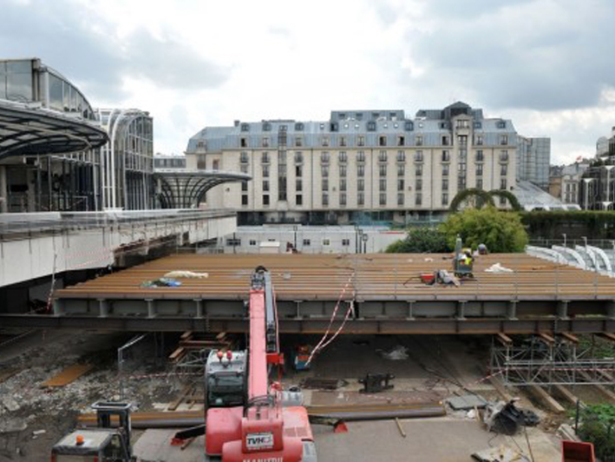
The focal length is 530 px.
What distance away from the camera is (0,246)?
54.3 feet

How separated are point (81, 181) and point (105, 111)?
8.00 metres

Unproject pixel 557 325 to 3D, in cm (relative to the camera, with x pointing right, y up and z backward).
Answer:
(826, -311, -1742)

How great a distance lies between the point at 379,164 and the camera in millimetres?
74878

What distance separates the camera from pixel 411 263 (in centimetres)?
2671

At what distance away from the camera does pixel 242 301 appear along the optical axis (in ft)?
59.8

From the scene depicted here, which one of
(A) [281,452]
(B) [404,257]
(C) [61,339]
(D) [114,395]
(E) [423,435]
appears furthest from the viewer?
(B) [404,257]

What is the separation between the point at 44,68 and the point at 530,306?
78.9ft

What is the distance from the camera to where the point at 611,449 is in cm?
1172

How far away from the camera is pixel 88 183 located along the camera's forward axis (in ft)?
129

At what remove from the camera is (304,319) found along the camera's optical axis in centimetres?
1790

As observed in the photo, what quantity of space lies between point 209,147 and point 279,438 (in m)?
72.4

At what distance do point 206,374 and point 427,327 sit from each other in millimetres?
8464

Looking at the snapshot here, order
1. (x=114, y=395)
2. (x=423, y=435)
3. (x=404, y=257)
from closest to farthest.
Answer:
(x=423, y=435)
(x=114, y=395)
(x=404, y=257)

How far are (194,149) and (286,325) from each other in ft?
212

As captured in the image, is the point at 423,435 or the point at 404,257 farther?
the point at 404,257

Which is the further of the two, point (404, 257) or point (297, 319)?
point (404, 257)

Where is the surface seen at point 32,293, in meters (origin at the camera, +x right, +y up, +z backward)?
(-14.05, -3.17, -27.67)

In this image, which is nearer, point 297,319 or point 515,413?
point 515,413

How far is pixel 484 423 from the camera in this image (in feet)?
46.5

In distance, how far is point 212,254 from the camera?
32606 mm

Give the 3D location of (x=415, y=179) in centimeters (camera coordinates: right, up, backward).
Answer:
(1515, 727, -7474)

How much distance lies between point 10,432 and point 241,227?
165 ft
